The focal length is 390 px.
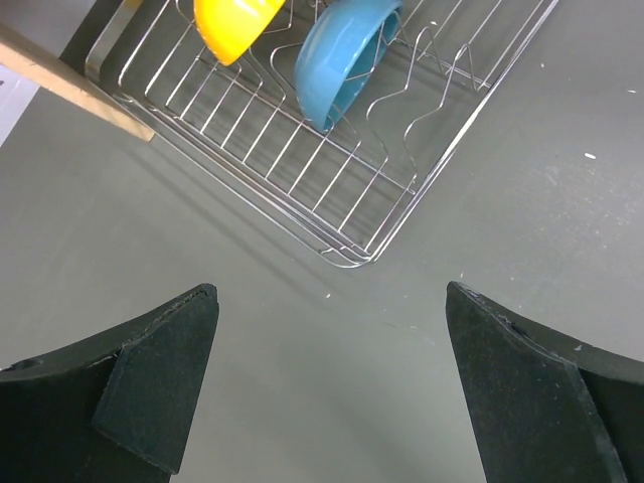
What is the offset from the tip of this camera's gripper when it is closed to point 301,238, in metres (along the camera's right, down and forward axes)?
(-0.026, -0.022, 0.230)

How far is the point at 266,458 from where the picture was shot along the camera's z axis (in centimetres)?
36.1

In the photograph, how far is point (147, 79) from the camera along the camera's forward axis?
18.08 inches

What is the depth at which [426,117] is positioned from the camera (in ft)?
1.186

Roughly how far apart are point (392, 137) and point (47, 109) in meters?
0.446

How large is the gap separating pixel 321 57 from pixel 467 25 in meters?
0.164

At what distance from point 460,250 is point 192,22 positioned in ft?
1.274

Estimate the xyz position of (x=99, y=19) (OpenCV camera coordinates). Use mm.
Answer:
(-292, -285, 498)

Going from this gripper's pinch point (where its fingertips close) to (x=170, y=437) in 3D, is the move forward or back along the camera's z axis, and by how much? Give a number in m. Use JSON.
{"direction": "back", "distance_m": 0.042}

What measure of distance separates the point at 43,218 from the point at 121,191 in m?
0.118

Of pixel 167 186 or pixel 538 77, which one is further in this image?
pixel 167 186

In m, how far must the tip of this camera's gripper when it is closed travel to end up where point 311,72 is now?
0.212

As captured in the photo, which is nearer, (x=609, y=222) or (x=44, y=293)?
(x=609, y=222)

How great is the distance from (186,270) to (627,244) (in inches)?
15.68

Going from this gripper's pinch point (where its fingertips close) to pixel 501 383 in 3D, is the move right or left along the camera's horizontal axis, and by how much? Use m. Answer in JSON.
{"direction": "right", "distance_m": 0.044}

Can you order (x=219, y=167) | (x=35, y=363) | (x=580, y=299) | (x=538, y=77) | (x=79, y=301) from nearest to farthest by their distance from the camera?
(x=35, y=363) < (x=580, y=299) < (x=538, y=77) < (x=219, y=167) < (x=79, y=301)

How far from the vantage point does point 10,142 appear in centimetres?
50.9

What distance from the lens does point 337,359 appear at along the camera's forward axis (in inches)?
14.00

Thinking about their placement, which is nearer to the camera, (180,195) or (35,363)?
(35,363)

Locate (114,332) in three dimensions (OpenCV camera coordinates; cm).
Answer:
(-5.3, 2.2, 9.6)

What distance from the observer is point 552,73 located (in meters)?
0.336

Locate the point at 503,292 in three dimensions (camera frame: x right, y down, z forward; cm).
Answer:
(14.7, 4.2, 32.5)

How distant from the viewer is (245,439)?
36.9 cm

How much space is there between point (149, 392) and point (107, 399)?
0.060ft

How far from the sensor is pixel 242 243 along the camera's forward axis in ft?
1.302

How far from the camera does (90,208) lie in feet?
1.500

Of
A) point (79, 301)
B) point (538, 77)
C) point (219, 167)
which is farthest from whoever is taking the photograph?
point (79, 301)
